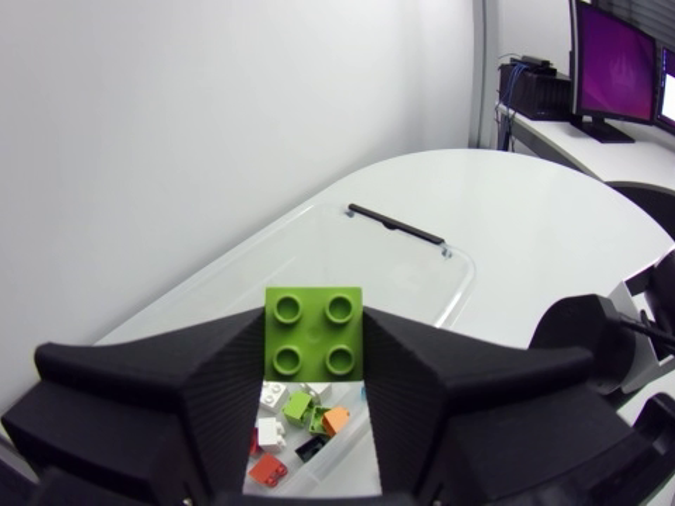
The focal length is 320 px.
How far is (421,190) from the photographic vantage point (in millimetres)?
681

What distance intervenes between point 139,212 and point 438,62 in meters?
1.046

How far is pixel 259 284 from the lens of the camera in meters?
0.308

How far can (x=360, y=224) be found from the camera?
0.320m

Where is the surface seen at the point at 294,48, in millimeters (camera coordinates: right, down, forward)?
(-76, -389, 514)

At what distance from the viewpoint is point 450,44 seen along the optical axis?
3.192ft

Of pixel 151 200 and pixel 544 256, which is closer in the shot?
pixel 151 200

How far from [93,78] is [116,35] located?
0.067 meters

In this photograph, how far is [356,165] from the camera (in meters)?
0.806

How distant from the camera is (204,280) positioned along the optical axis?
0.261m

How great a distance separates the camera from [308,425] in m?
0.318

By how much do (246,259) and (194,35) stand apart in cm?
36.6

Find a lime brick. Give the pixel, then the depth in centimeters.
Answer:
[315, 333], 9.8 centimeters

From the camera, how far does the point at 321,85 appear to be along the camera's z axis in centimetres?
60.6

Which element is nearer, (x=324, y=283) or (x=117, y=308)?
(x=324, y=283)

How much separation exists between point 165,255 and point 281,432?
35.2 centimetres

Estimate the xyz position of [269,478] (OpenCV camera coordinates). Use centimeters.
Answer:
(-6.1, 22.2, 25.0)

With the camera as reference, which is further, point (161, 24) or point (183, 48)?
point (183, 48)
